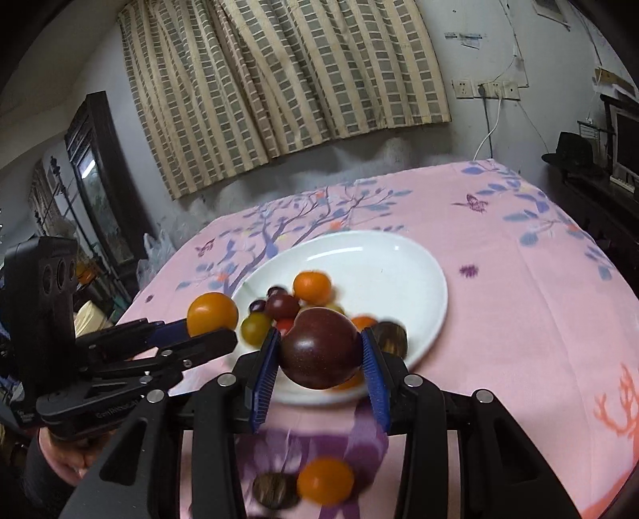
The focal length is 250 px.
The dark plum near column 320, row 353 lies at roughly 10 cm from the camera.
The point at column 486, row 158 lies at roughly 82 cm from the camera.
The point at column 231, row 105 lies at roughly 76 cm from the camera.
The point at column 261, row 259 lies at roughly 44 cm from the camera.
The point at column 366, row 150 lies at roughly 96 cm from the camera.
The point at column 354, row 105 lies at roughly 77 cm from the camera.
